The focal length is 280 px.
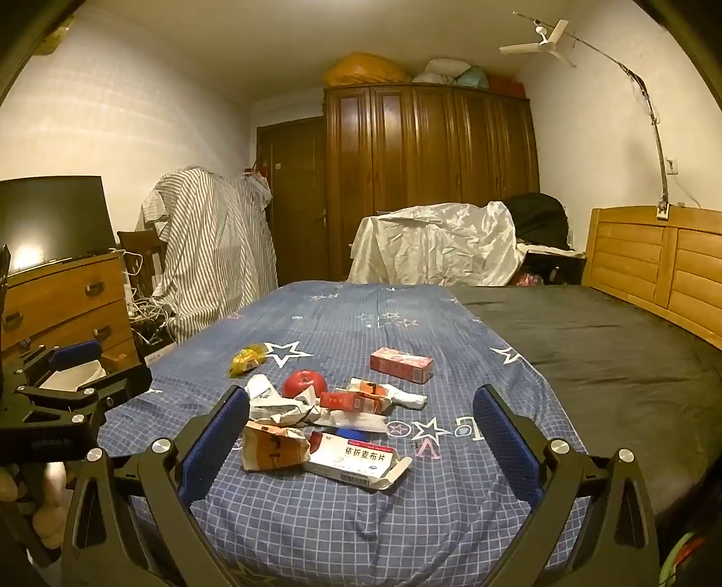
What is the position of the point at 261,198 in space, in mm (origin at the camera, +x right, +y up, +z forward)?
(-961, 1086, 2419)

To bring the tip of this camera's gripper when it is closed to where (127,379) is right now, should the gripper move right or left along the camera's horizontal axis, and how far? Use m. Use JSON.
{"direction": "left", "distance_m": 0.134}

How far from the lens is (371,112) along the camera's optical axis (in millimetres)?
1949

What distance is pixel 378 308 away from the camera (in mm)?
1064

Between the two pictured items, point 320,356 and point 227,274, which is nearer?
point 320,356

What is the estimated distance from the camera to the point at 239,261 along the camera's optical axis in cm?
181.9

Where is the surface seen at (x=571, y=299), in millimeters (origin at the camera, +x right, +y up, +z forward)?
(1049, 58, 1097)

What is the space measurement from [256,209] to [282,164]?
0.732 meters

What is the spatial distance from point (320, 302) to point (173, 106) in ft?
6.458

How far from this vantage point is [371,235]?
1.699 meters

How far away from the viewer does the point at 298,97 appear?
233.8 cm

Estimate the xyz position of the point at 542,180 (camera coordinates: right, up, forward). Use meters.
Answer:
(1.607, 1.160, 1.882)

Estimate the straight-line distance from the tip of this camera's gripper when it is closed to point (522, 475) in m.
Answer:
0.082

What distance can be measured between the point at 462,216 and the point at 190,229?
1.806 meters

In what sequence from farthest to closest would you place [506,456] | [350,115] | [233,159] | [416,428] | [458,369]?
[233,159] > [350,115] > [458,369] > [416,428] > [506,456]

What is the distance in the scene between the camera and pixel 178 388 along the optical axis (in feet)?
1.506

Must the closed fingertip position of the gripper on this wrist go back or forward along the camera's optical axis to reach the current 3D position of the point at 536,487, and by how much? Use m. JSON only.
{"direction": "back", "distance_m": 0.071}

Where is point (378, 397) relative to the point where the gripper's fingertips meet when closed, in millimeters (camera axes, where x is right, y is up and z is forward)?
(27, -101, 300)

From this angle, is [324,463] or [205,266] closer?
[324,463]

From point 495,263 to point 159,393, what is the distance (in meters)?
1.793

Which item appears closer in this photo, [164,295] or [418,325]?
[418,325]

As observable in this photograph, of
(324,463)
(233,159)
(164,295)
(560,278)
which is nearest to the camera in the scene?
(324,463)

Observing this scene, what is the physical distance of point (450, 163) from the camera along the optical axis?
2.007 m

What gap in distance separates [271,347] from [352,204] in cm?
178.3

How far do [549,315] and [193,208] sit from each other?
1935mm

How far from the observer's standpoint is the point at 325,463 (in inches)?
11.81

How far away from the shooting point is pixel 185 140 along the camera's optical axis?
5.115ft
